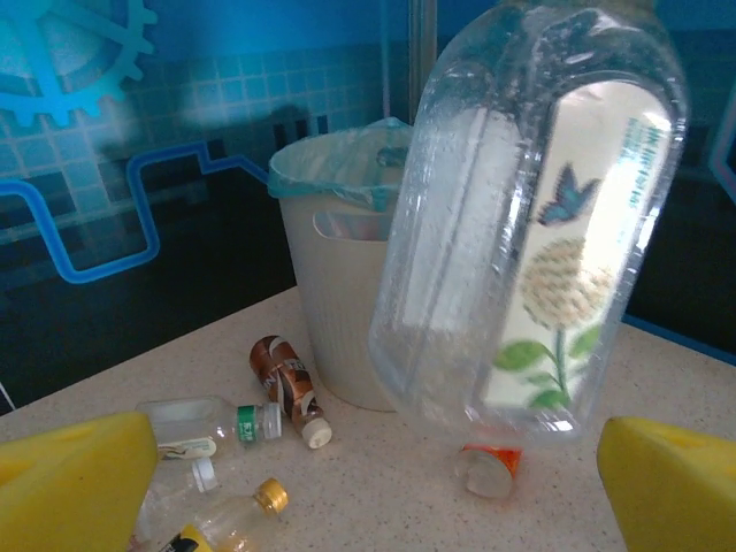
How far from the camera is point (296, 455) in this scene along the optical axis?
512 mm

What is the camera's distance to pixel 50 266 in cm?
57.3

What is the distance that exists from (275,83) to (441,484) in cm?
60.8

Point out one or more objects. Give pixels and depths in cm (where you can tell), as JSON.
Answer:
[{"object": "brown bottle", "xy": [282, 370], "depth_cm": 56.2}, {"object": "flower-label bottle", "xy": [518, 230]}]

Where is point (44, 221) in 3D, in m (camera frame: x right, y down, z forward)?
(-0.405, -0.068, 0.554)

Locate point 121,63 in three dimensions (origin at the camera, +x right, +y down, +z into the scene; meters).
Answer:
(-0.309, -0.265, 0.554)

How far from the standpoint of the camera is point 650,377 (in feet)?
1.945

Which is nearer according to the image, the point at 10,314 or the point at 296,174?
the point at 296,174

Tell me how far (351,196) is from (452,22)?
56.1 centimetres

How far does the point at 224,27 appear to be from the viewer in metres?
0.620

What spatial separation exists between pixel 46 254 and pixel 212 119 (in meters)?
0.285

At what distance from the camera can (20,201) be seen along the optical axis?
0.531 m

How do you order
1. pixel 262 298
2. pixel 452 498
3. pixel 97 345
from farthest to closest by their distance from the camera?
pixel 262 298 > pixel 97 345 > pixel 452 498

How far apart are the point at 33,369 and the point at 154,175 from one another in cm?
31.0

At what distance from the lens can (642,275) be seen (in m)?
0.696

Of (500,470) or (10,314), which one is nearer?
(500,470)

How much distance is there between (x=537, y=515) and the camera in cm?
43.6

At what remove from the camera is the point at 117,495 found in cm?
8.3
